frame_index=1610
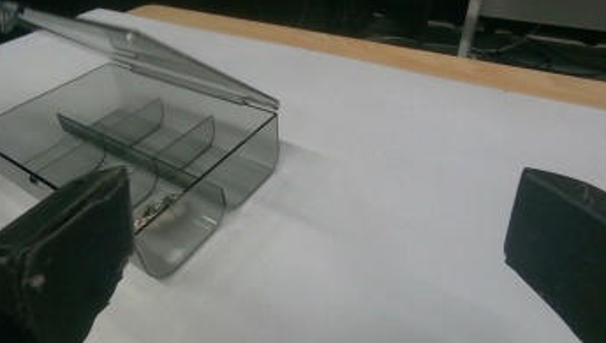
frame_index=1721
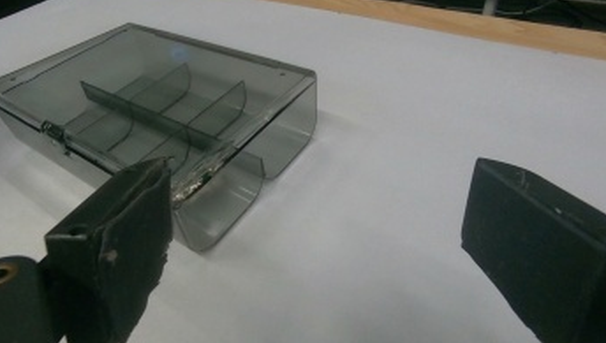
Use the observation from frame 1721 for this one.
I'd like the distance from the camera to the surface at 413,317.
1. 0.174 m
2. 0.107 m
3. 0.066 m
1.
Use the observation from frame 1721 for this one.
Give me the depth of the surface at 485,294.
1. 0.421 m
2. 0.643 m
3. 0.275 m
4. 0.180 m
4.
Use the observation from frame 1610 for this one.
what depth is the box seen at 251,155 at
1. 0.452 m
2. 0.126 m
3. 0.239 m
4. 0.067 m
3.
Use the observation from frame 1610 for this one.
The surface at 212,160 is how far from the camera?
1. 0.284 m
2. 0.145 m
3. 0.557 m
1.
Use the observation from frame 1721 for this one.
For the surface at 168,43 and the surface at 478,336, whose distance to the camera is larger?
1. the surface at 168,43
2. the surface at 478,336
1.
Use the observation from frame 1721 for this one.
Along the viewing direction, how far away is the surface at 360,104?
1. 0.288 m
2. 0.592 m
1.
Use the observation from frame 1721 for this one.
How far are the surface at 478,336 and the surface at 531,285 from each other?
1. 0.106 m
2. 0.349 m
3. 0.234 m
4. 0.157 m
1.
